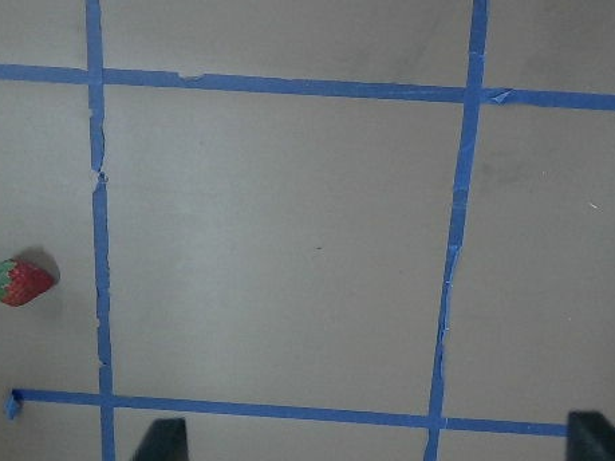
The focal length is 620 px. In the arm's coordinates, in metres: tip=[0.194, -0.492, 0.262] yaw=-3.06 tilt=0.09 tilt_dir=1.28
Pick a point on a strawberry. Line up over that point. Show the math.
Strawberry: pixel (16, 280)
Going straight down, the gripper lands at: (360, 219)
Error right in the image ≈ -0.226 m
Error up in the image ≈ -0.031 m
Image right, in the arm's axes = (cos(yaw), sin(yaw)) = (cos(-3.06), sin(-3.06)) = (-0.997, -0.082)
Image up, in the arm's axes = (-sin(yaw), cos(yaw)) = (0.082, -0.997)
Move = error right * image right + error up * image up = -0.226 * (-0.997, -0.082) + (-0.031) * (0.082, -0.997) = (0.223, 0.049) m
Target = tip + move = (0.194, -0.492) + (0.223, 0.049) = (0.417, -0.443) m
Distance to move = sqrt(0.223^2 + 0.049^2) = 0.228 m
Lined up before the move (within 0.02 m)? 0.228 >= 0.02, so no
